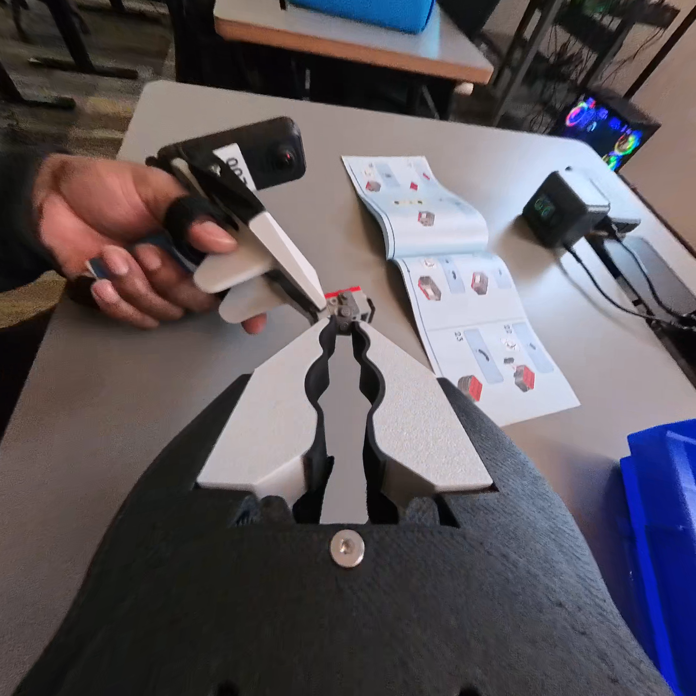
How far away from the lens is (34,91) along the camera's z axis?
1.655 m

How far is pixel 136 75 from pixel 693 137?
3.630 meters

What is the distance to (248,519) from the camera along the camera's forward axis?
0.201 ft

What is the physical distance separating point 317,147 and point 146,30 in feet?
10.626

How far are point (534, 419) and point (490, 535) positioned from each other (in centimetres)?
23.6

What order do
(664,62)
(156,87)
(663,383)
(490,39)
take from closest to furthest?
(663,383) < (156,87) < (664,62) < (490,39)

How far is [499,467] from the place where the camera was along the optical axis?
69 mm

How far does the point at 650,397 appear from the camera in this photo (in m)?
0.285

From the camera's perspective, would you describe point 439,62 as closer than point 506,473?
No

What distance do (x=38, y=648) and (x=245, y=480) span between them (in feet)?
0.618

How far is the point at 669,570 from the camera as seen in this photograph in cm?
17.5

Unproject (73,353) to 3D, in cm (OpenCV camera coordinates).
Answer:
(-19.9, 0.4, 21.1)

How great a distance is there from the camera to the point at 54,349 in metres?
0.210

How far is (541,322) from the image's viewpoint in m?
0.310

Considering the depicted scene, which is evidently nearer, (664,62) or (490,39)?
(664,62)

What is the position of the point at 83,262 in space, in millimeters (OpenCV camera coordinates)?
(-172, -55, 190)

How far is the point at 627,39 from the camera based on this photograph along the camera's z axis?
6.848ft

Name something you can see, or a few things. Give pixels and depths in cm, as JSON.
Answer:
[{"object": "grey table", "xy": [150, 395], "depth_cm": 20.7}, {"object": "open instruction booklet", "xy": [452, 278], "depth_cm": 29.7}]
